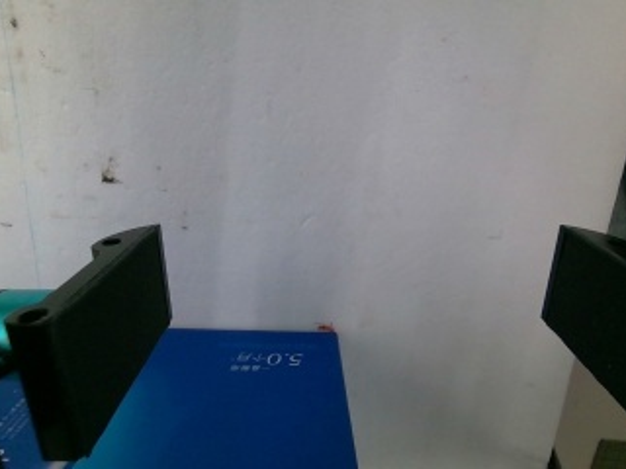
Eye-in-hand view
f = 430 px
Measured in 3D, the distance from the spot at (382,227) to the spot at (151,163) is 4.7 in.
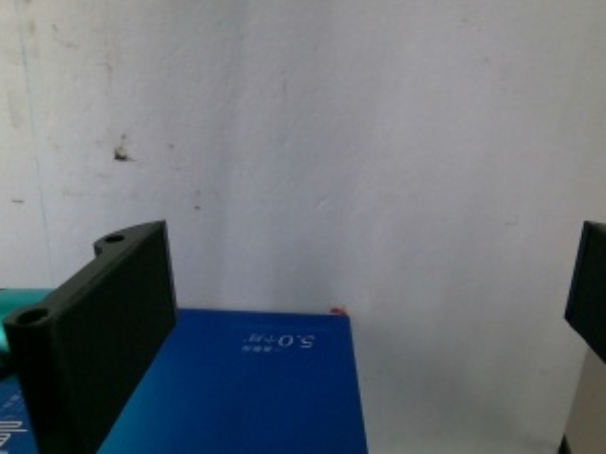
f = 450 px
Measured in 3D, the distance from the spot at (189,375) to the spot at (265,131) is 4.5 in.
